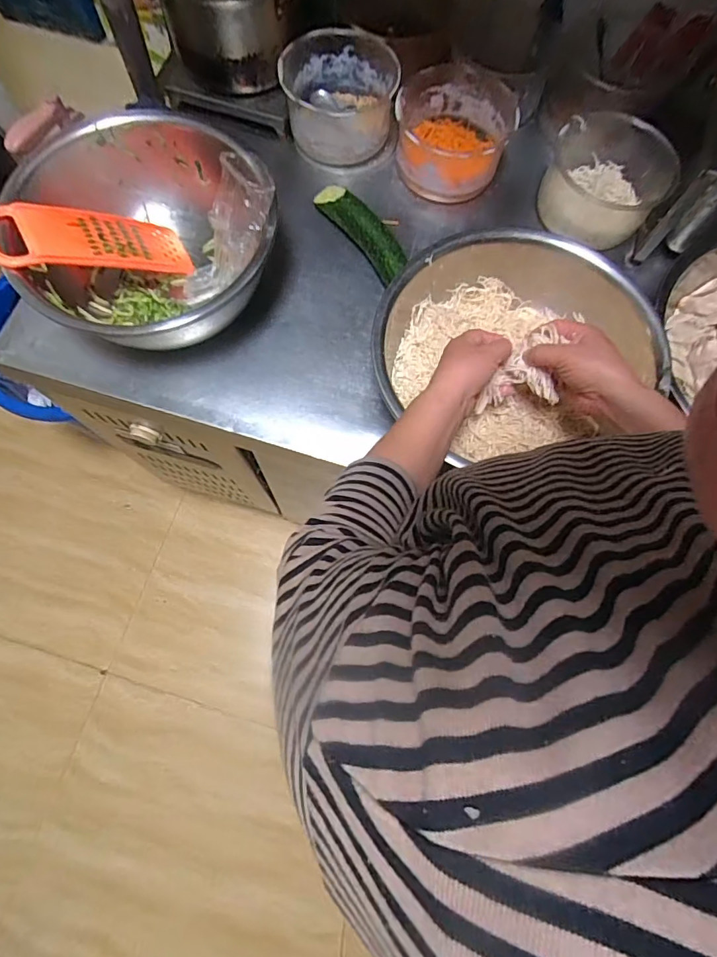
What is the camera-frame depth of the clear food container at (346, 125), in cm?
72.6
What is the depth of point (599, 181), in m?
0.66
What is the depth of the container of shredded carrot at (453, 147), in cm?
72.6
